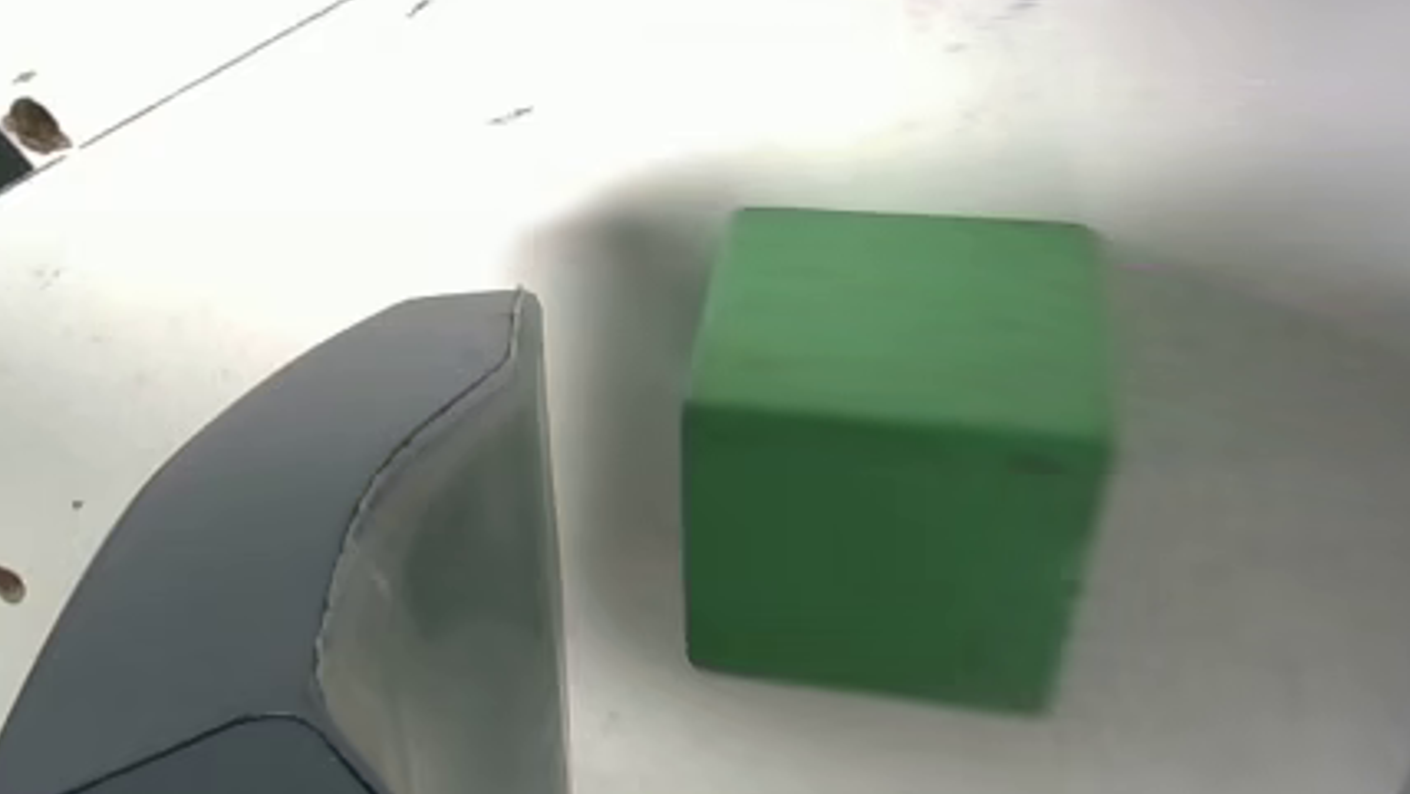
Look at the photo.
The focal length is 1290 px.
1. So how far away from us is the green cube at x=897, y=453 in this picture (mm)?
122 millimeters
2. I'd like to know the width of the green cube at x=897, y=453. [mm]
39 millimeters
